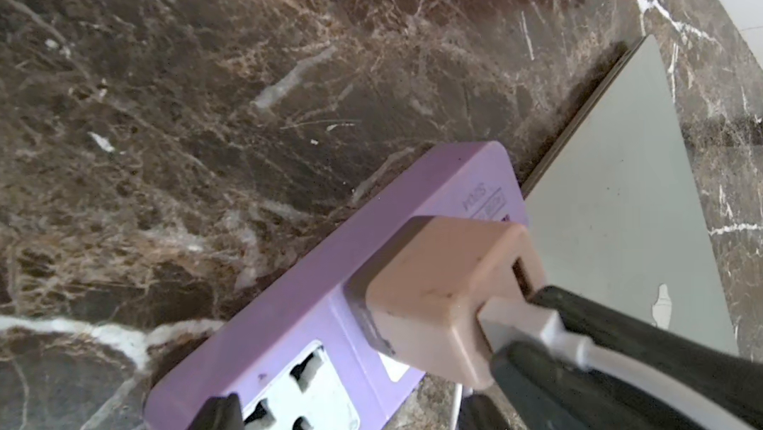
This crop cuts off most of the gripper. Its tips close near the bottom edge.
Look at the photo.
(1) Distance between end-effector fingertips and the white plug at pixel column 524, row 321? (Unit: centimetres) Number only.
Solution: 4.4
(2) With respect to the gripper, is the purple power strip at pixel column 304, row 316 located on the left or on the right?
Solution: left
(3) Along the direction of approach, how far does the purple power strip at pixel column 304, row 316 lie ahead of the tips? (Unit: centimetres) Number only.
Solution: 4.5
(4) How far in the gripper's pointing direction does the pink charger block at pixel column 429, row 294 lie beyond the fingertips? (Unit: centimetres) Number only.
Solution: 3.3
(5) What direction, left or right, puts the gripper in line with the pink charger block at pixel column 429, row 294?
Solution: right
